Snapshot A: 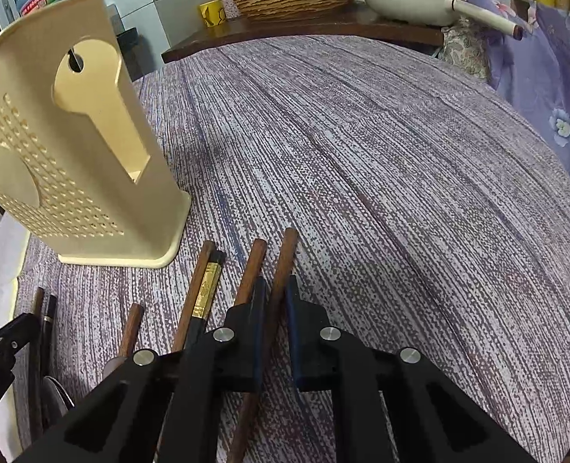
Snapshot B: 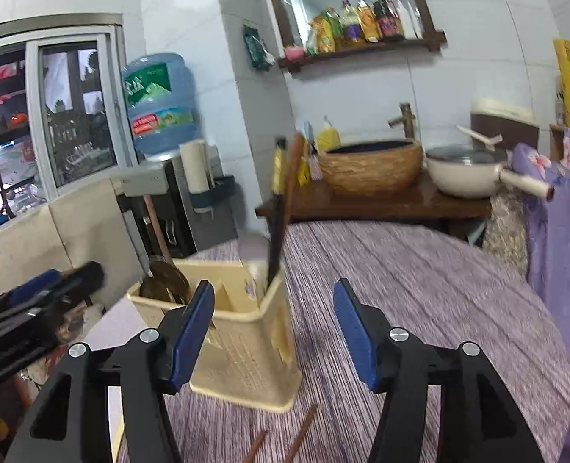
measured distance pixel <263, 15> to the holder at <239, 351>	1338 millimetres
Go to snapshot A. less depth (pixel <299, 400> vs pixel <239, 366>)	Pixel <239, 366>
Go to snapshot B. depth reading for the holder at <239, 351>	189 millimetres
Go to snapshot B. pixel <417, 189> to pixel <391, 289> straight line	524 millimetres
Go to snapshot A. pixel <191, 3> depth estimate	624 millimetres
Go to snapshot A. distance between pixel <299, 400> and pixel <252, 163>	160 millimetres
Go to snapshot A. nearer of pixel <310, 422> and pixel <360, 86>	Pixel <310, 422>
